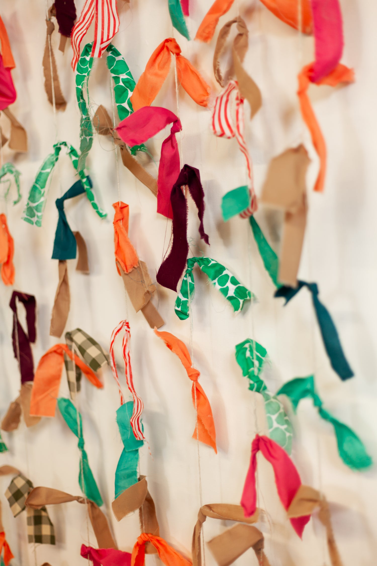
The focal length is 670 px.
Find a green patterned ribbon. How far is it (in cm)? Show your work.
Location: (119, 91)
Edge pixels: (81, 170), (110, 44)
Size in the image = √((110 - 81)² + (170 - 44)²) = 129 px
True size ≈ 14.1 cm
Depth = focal length · true size / size in the image = 670 · 14.1 / 129 = 73.2 cm
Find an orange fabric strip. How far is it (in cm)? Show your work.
Location: (311, 116)
Edge pixels: (312, 63), (314, 189)
Size in the image = √((314 - 312)² + (189 - 63)²) = 126 px
True size ≈ 11.4 cm
Depth = focal length · true size / size in the image = 670 · 11.4 / 126 = 60.6 cm
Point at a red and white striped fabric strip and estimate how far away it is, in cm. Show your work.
Location: (233, 130)
Edge pixels: (229, 81), (252, 213)
Size in the image = √((252 - 229)² + (213 - 81)²) = 134 px
True size ≈ 12.9 cm
Depth = focal length · true size / size in the image = 670 · 12.9 / 134 = 64.5 cm
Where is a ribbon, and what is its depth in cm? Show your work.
Location: (292, 206)
Edge pixels: (287, 149), (292, 286)
Size in the image = √((292 - 287)² + (286 - 149)²) = 137 px
True size ≈ 12.3 cm
Depth = focal length · true size / size in the image = 670 · 12.3 / 137 = 60.2 cm
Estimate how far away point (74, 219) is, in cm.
82.3
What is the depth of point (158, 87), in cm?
70.5
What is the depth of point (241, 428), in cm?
71.1
